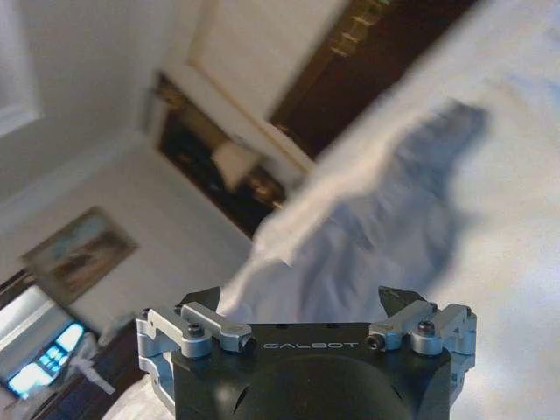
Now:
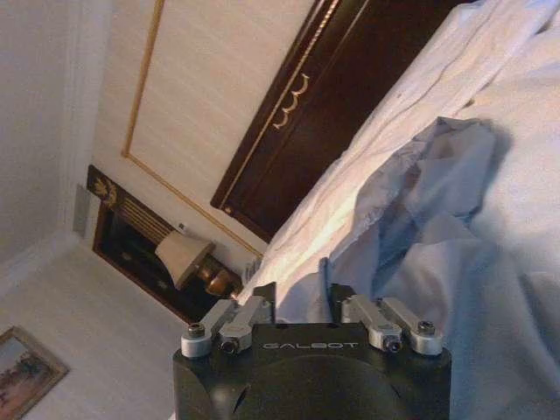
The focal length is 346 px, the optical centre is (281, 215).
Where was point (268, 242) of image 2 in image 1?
[314, 161]
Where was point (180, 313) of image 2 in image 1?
[229, 214]
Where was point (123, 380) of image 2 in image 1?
[180, 261]
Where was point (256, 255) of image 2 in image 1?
[302, 172]
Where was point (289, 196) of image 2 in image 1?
[340, 120]
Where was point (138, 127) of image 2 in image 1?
[205, 37]
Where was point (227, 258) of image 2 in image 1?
[276, 171]
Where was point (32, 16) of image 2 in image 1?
out of view
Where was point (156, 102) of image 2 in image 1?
[224, 14]
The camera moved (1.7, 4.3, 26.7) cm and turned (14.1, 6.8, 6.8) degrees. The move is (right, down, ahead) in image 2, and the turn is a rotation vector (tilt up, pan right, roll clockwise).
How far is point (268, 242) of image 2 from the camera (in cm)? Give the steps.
In image 1: (314, 161)
Lens distortion: small
Corrected for the turn = (314, 161) rotated by (-14.1, -6.8, -6.8) degrees = (271, 246)
Parallax in y = 246 - 242 = 4 px, too small to triangulate
Depth by eye ≈ 245.7 cm
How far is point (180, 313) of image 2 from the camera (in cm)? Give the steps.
In image 1: (229, 214)
Lens distortion: small
Corrected for the turn = (229, 214) rotated by (-14.1, -6.8, -6.8) degrees = (189, 311)
Parallax in x = 189 - 180 = 9 px, too small to triangulate
Depth by eye ≈ 362.4 cm
